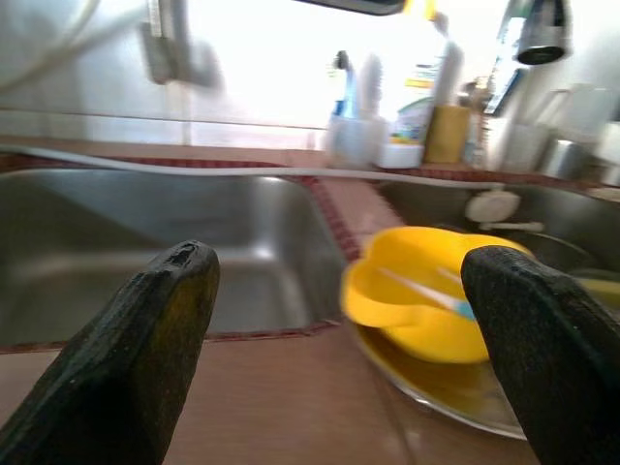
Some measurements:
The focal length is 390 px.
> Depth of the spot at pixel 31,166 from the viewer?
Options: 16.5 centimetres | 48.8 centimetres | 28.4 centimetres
48.8 centimetres
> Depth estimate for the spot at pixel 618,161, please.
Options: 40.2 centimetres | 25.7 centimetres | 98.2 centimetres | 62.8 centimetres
62.8 centimetres
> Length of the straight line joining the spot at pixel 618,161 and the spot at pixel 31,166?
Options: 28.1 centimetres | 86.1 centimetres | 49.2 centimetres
86.1 centimetres
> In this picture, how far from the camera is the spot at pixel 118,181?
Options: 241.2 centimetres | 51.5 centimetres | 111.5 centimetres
51.5 centimetres
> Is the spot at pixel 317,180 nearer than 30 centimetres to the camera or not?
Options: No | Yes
No
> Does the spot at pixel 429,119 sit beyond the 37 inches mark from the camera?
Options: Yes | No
No
